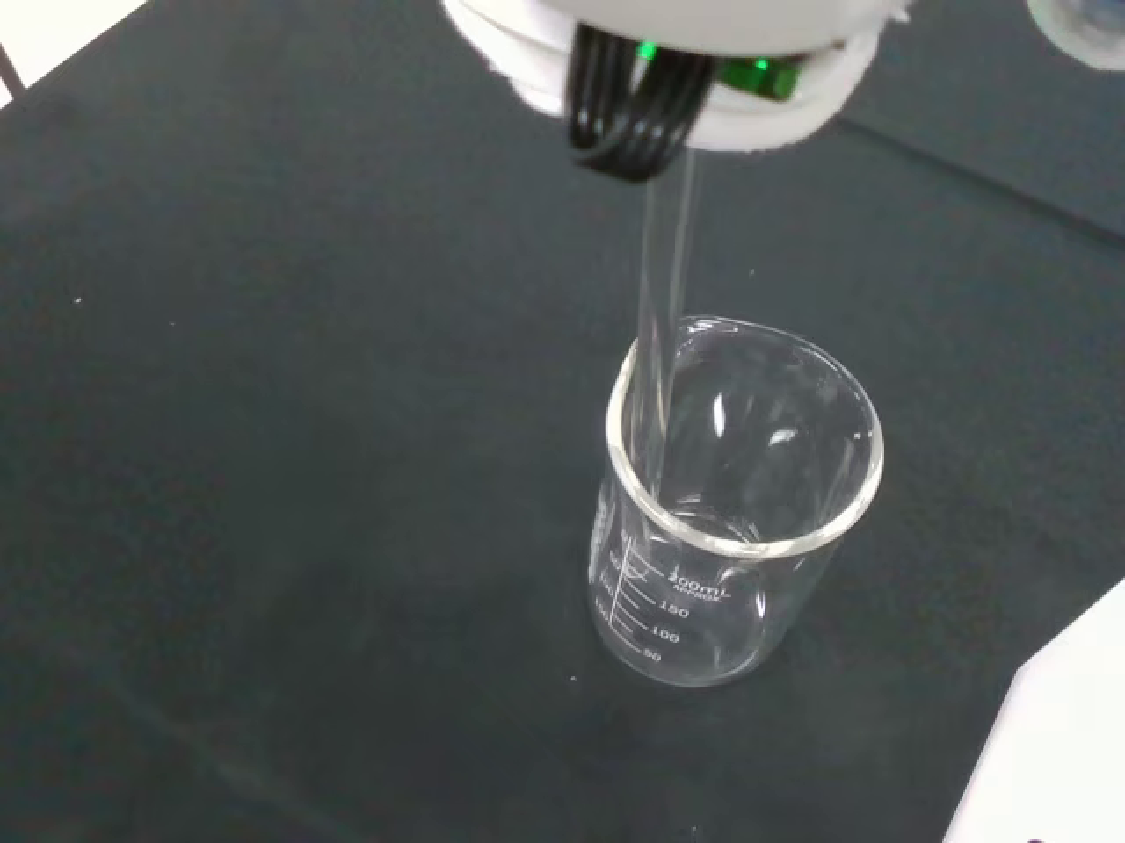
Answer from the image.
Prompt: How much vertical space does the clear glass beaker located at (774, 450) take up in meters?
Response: 0.098m

